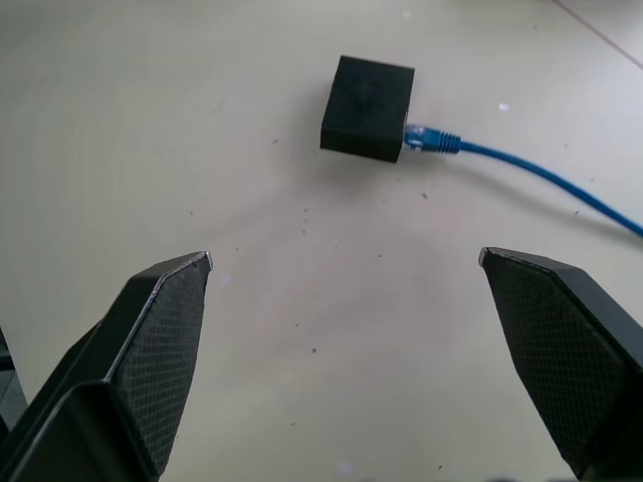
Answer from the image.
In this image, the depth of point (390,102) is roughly 8.2 in.
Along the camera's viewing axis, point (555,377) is 2.9 in out.
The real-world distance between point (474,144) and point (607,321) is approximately 6.4 in.
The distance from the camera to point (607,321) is 2.5 in.
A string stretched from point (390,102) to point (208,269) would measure 5.9 in.
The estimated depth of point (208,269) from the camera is 4.0 in.
